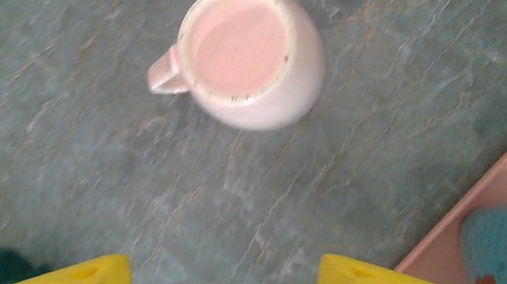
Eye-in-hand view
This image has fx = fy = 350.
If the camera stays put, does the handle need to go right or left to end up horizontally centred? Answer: right
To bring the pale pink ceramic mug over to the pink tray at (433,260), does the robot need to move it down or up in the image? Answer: down
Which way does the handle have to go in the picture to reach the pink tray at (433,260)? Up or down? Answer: down
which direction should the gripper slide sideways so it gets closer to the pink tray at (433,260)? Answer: right
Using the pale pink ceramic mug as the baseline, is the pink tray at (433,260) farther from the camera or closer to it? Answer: farther
